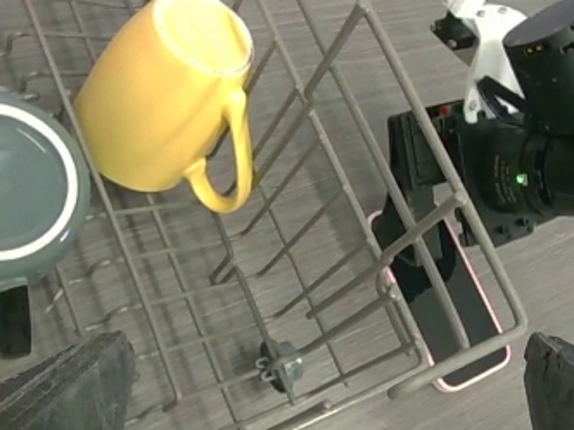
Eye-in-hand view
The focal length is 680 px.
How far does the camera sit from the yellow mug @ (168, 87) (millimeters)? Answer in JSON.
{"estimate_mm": 355}
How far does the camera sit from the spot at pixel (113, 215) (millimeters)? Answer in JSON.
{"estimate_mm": 375}
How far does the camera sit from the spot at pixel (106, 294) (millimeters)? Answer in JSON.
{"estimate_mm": 437}
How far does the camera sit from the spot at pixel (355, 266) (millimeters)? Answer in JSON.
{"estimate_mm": 514}
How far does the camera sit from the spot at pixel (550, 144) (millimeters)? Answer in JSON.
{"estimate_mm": 370}
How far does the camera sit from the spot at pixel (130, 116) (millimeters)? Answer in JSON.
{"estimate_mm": 373}
